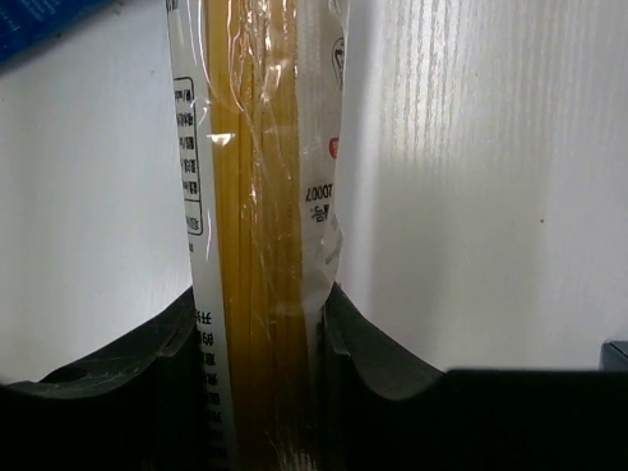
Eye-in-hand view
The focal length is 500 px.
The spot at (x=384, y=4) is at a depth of 23.8 cm.
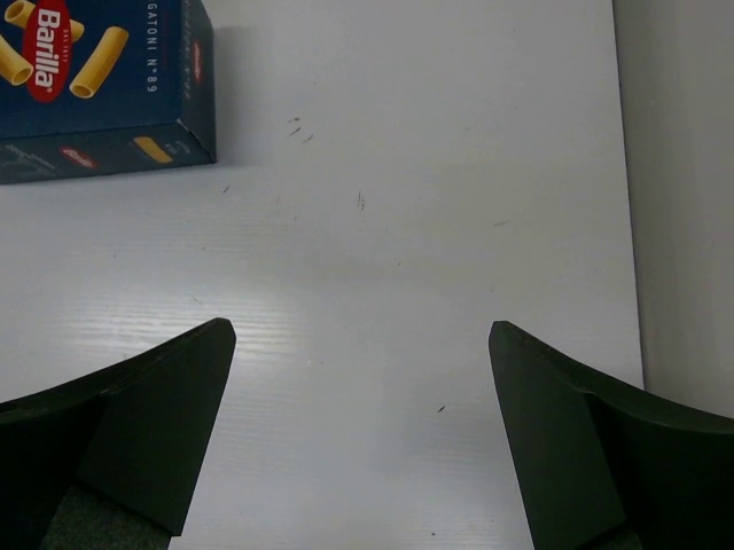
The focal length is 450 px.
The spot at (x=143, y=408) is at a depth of 9.5 cm.
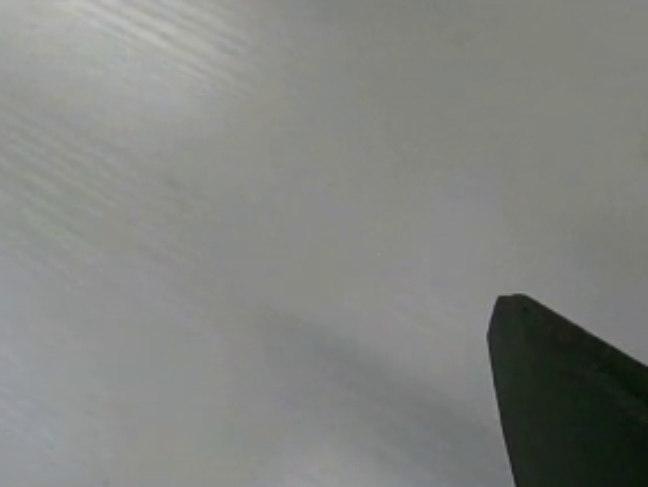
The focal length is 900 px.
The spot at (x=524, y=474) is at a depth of 13.4 cm.
